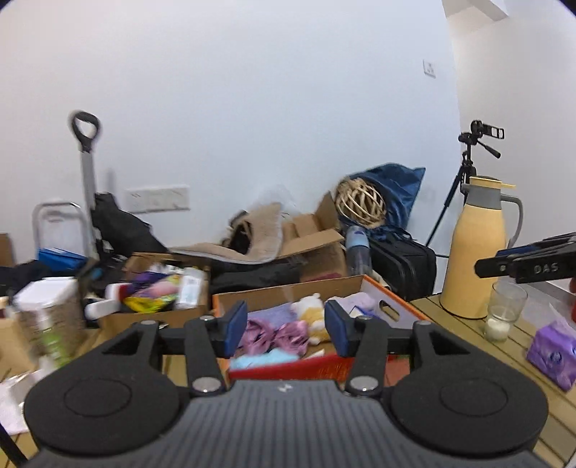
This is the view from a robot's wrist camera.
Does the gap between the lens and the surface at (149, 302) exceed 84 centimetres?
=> no
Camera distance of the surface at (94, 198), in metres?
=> 0.687 metres
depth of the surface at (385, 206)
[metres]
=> 0.961 metres
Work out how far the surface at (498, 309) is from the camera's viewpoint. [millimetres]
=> 384 millimetres
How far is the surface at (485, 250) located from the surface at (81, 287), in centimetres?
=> 94.0 centimetres
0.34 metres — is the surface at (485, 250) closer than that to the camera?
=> no
